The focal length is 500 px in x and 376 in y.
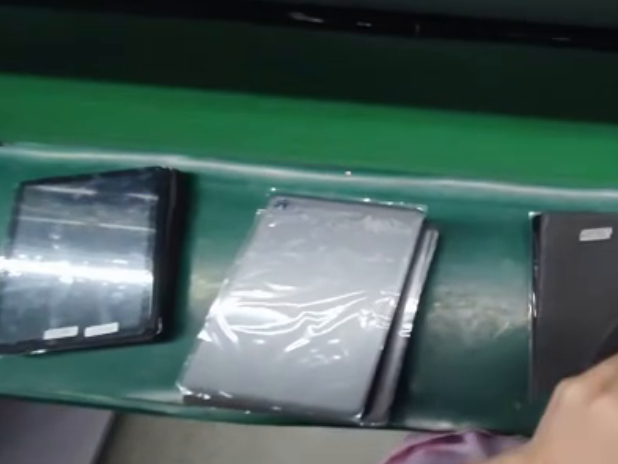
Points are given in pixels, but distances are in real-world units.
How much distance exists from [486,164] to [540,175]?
0.220ft

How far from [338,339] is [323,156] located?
0.966 feet

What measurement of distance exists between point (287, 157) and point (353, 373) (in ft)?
1.128

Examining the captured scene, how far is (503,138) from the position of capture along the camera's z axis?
578mm

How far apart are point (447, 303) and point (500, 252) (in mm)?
93

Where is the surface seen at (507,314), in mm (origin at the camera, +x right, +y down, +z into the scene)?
(201, 119, 503)

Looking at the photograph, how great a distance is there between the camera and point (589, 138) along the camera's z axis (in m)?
0.543

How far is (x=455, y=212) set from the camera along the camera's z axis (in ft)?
1.807

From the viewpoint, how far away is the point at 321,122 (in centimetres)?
66.1

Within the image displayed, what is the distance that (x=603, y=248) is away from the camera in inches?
17.74

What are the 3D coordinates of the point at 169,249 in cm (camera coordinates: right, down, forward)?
(-13.8, 2.3, 64.7)

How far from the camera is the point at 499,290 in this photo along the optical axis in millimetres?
515

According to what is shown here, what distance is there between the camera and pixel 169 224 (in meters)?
0.657

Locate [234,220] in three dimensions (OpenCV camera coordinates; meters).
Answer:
(-0.077, -0.018, 0.654)

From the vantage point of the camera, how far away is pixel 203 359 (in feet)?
1.720

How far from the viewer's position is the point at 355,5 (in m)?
0.708
